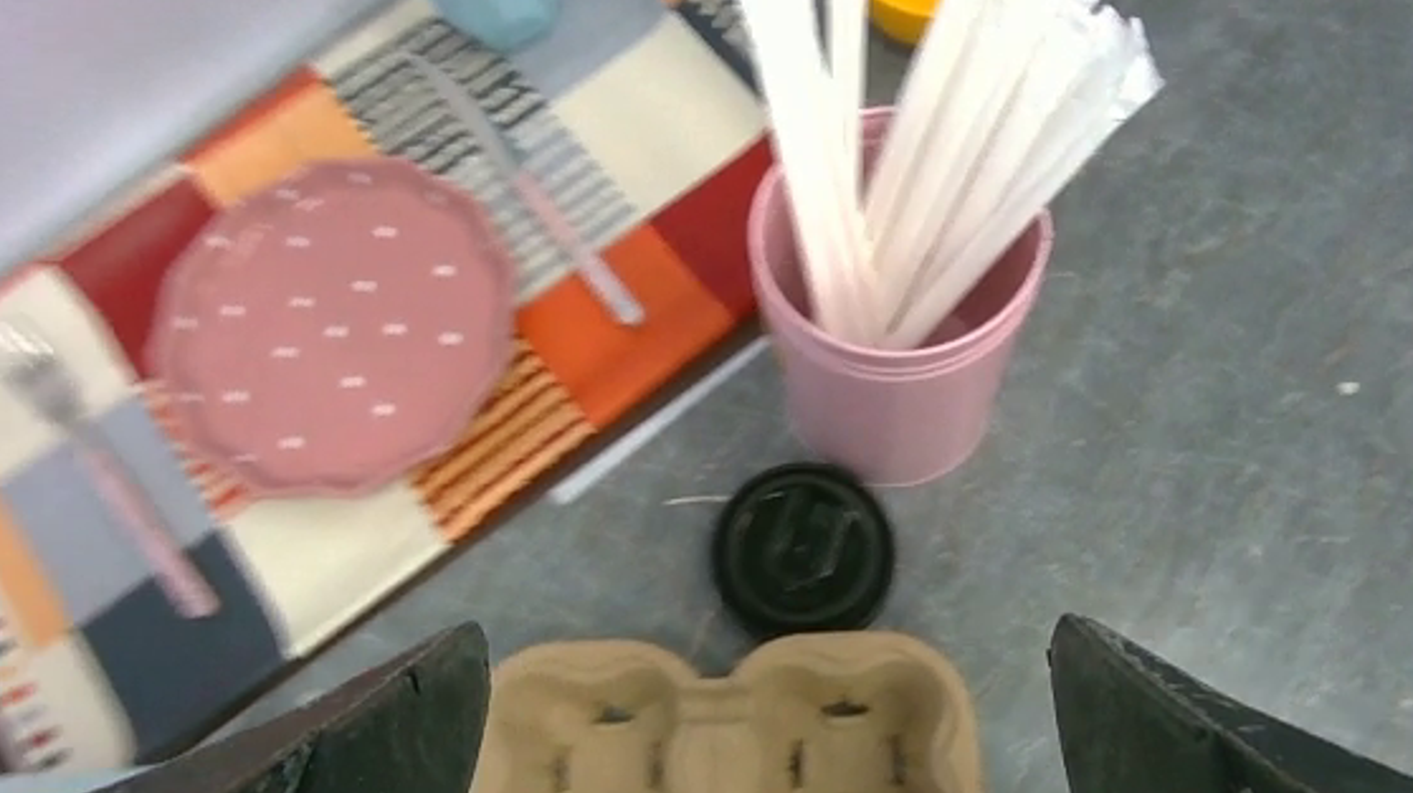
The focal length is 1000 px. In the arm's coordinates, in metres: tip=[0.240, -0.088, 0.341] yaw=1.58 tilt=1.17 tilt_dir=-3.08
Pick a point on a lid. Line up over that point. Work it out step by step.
Lid: pixel (803, 553)
Spot straight below the gripper: (866, 747)
Error right in the picture ≈ -0.025 m
Error up in the picture ≈ 0.087 m
Picture right, in the arm's axes = (cos(yaw), sin(yaw)) = (cos(1.58), sin(1.58)) = (-0.009, 1.000)
Picture up, in the arm's axes = (-sin(yaw), cos(yaw)) = (-1.000, -0.009)
Move = error right * picture right + error up * picture up = -0.025 * (-0.009, 1.000) + 0.087 * (-1.000, -0.009) = (-0.087, -0.026) m
New position = tip + move = (0.240, -0.088) + (-0.087, -0.026) = (0.153, -0.114) m
Distance to move = sqrt((-0.087)^2 + (-0.026)^2) = 0.091 m
Already lined up (within 0.02 m)? 0.091 >= 0.02, so no
